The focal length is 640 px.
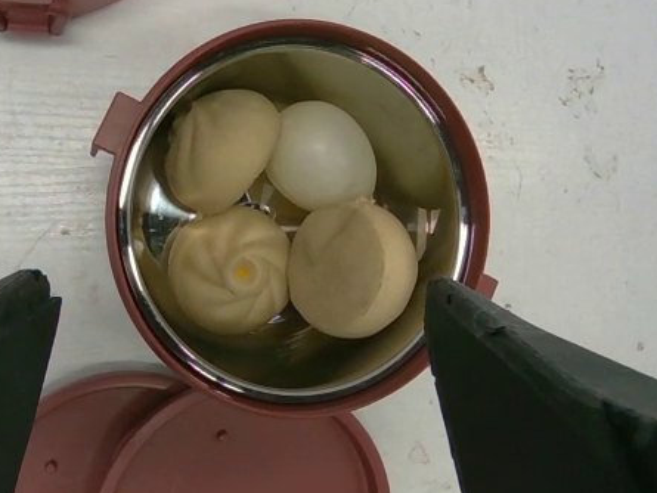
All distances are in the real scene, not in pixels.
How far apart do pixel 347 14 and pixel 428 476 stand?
251 mm

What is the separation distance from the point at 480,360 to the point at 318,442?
0.224 metres

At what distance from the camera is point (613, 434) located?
73 millimetres

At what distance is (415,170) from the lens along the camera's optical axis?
276mm

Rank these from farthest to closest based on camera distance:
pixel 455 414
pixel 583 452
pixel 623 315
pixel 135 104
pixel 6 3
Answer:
pixel 623 315, pixel 6 3, pixel 135 104, pixel 455 414, pixel 583 452

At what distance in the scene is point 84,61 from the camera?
0.289 m

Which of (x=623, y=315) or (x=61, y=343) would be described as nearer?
(x=61, y=343)

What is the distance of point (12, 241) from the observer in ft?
0.920

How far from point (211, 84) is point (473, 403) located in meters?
0.176

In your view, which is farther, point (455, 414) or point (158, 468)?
point (158, 468)

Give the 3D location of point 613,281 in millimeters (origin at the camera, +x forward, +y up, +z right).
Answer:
(397, -20, 166)

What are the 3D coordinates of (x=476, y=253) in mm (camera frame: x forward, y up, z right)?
(255, -2, 56)

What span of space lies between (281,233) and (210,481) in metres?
0.123

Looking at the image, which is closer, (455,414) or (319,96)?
(455,414)

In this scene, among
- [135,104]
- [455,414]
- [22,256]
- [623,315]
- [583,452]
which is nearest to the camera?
[583,452]

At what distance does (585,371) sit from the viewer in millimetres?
93

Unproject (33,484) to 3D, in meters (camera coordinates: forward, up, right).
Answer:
(0.283, -0.109, -0.135)

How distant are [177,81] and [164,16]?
10.3cm

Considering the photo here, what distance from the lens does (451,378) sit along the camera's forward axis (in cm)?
13.2

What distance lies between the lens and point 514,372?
0.100 m

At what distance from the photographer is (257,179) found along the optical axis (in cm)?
29.0

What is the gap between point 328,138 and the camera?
28.3 cm

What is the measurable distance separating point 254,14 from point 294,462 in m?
0.225
